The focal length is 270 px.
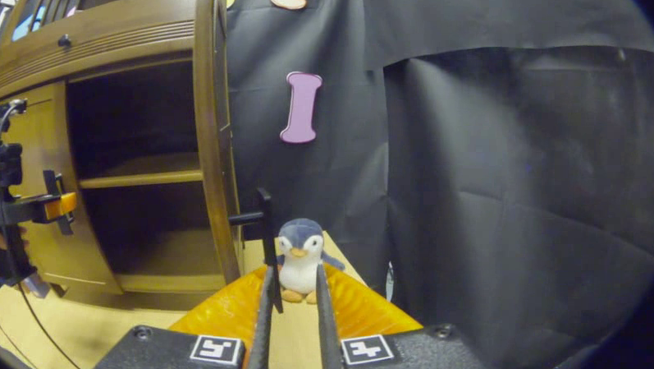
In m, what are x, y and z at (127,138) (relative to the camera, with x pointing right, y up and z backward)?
(-0.536, 0.133, -0.556)

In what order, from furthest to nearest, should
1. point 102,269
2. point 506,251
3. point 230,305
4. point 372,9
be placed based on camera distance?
point 372,9, point 506,251, point 102,269, point 230,305

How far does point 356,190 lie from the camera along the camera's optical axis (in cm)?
115.1

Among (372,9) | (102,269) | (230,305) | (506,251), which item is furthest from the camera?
(372,9)

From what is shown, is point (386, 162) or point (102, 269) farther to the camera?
point (386, 162)

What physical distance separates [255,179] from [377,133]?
0.547 m

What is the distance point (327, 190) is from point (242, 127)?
0.467m

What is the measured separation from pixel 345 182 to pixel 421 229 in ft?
1.354

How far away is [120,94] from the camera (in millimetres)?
507

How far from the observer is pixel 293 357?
1.368ft

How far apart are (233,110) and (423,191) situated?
0.769 meters

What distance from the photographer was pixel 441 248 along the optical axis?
0.777 metres

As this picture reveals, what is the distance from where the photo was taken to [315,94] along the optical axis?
99.2 centimetres

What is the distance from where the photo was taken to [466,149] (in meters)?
0.632

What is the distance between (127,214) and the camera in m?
0.685

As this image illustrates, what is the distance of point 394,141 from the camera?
0.972 meters

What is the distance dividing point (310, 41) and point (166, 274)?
40.69 inches

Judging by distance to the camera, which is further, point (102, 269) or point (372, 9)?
point (372, 9)

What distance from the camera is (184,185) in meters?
0.723

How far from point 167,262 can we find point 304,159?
69.6 centimetres

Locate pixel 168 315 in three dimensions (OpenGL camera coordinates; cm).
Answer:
(-36.8, -37.5, -48.6)

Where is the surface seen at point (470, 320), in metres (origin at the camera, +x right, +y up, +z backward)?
(0.462, -0.483, -0.633)

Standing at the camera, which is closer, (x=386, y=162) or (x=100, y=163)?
(x=100, y=163)
